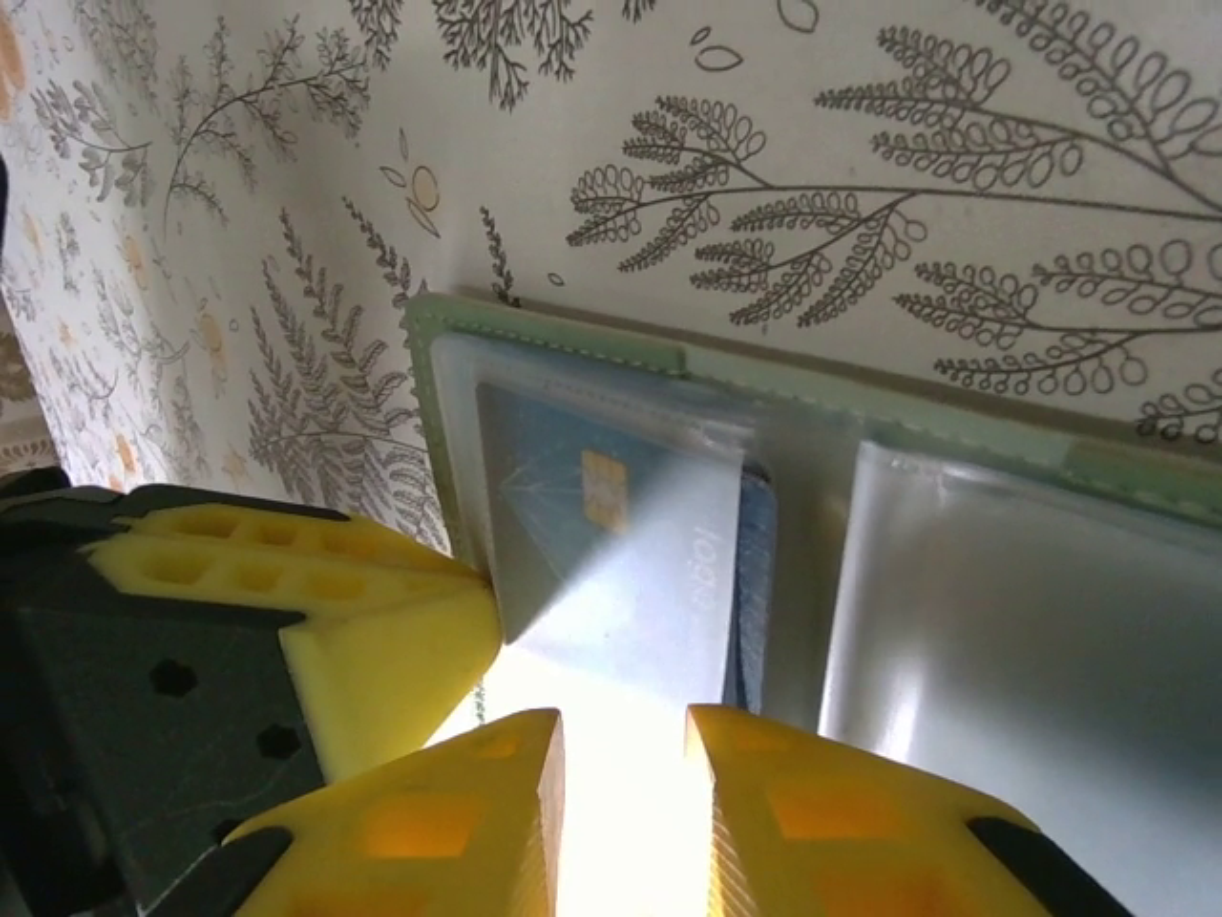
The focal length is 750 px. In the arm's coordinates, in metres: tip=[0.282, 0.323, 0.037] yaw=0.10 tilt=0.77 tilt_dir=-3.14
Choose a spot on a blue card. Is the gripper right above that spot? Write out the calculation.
Blue card: at (608, 545)
Spot straight below the gripper: (715, 674)
Gap right in the image ~ -0.020 m
Gap up in the image ~ 0.014 m
Image right, in the arm's axes = (cos(yaw), sin(yaw)) = (cos(0.10), sin(0.10)) = (0.995, 0.100)
Image up, in the arm's axes = (-sin(yaw), cos(yaw)) = (-0.100, 0.995)
Move = gap right * image right + gap up * image up = -0.020 * (0.995, 0.100) + 0.014 * (-0.100, 0.995) = (-0.021, 0.012) m
New position = tip + move = (0.282, 0.323) + (-0.021, 0.012) = (0.261, 0.335) m
Distance to move = sqrt((-0.021)**2 + 0.012**2) = 0.024 m
Lined up (within 0.02 m)? 0.024 >= 0.02, so no
